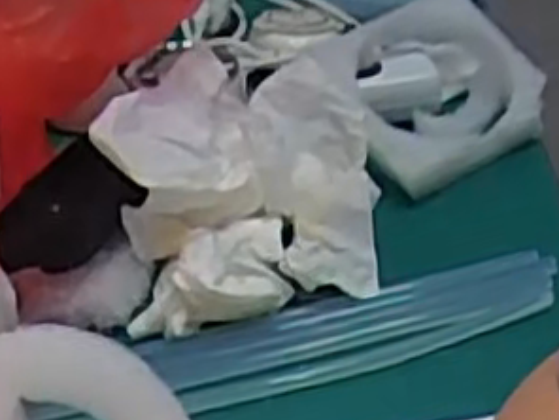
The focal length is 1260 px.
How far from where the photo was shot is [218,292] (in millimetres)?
522

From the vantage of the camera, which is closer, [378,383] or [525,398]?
[525,398]

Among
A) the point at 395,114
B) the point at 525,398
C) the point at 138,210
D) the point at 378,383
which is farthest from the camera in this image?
the point at 395,114

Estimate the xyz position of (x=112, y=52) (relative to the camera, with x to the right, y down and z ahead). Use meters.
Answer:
(-0.073, -0.070, 0.571)

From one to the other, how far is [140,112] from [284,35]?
166 millimetres

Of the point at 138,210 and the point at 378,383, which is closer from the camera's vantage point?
the point at 378,383

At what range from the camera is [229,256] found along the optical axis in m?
0.549

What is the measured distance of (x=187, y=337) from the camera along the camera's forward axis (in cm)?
53.3

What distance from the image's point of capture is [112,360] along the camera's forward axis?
442mm

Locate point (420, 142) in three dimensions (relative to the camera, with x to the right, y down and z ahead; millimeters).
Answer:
(66, -32, 591)

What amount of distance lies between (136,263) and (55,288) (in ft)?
0.118

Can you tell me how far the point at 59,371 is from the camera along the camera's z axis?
43.7cm

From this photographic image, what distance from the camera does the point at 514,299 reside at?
51.6 centimetres

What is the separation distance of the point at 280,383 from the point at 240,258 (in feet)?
0.218

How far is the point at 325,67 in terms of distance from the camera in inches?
23.50

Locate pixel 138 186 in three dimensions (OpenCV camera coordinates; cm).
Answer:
(-5.8, -1.0, 53.4)

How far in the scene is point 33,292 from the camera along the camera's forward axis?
1.799 feet

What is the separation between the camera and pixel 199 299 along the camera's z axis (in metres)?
0.524

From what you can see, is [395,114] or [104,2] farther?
[395,114]

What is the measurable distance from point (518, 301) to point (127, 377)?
170 millimetres

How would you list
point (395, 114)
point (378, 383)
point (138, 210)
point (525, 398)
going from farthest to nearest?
point (395, 114)
point (138, 210)
point (378, 383)
point (525, 398)

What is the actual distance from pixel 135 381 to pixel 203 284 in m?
0.084

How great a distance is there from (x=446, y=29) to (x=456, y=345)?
0.718ft
